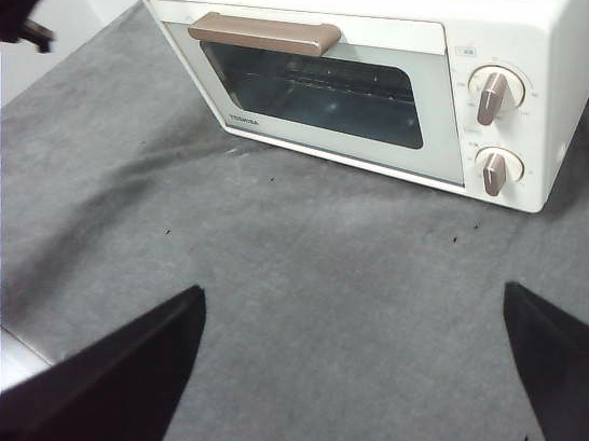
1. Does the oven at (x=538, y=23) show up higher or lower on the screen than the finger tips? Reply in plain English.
The oven at (x=538, y=23) is higher in the picture.
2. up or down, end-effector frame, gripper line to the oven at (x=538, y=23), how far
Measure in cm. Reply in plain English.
Around 6 cm up, I think.
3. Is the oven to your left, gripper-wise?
Nope
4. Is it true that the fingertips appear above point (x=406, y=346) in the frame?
Yep.
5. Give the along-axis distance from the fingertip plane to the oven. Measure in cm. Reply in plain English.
Approximately 18 cm.
